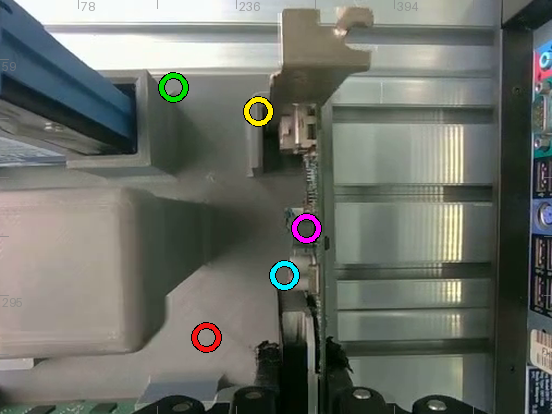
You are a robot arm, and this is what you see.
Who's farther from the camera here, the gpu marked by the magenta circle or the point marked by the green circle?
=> the point marked by the green circle
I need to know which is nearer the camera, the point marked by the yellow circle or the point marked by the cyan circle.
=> the point marked by the yellow circle
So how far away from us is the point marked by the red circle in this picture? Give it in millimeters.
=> 210 millimeters
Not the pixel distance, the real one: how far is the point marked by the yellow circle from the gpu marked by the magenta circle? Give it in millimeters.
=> 54 millimeters
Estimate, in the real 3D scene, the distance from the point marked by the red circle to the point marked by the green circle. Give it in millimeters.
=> 123 millimeters
